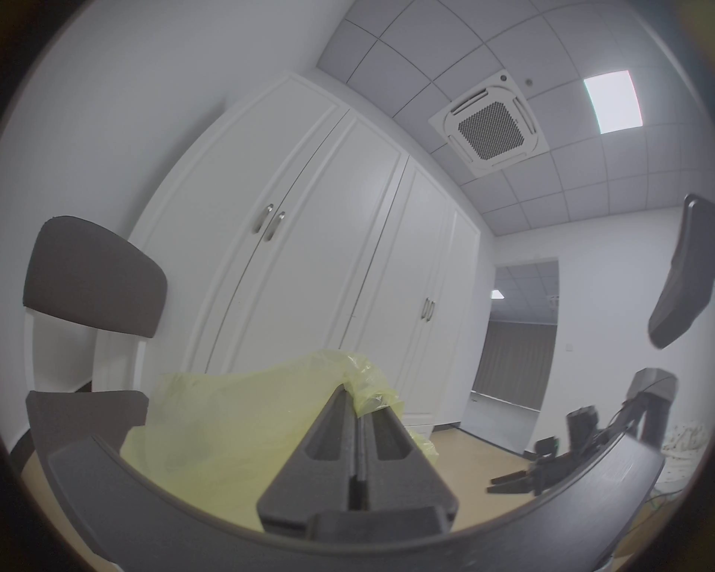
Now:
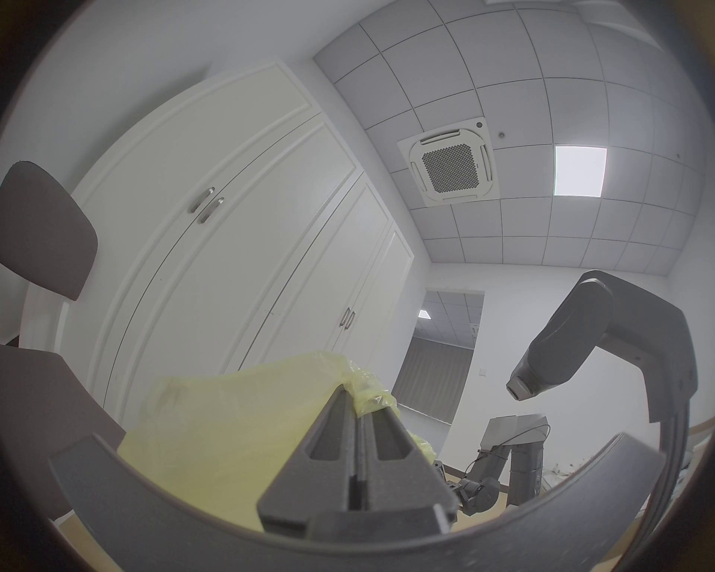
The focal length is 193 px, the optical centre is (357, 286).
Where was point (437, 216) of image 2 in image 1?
[490, 185]
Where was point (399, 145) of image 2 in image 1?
[431, 122]
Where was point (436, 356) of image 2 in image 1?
[515, 338]
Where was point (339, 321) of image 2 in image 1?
[420, 314]
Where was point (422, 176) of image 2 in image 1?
[463, 147]
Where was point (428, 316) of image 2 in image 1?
[501, 296]
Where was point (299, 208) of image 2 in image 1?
[359, 206]
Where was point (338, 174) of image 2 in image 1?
[386, 164]
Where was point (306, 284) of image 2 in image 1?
[382, 281]
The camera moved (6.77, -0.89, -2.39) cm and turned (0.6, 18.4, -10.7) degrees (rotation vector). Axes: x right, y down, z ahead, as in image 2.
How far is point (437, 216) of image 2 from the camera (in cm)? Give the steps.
Match in image 1: (490, 185)
Lens distortion: too large to triangulate
Depth by eye ≈ 237.0 cm
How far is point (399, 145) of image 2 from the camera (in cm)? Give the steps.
Match in image 1: (431, 122)
Lens distortion: too large to triangulate
Depth by eye ≈ 173.6 cm
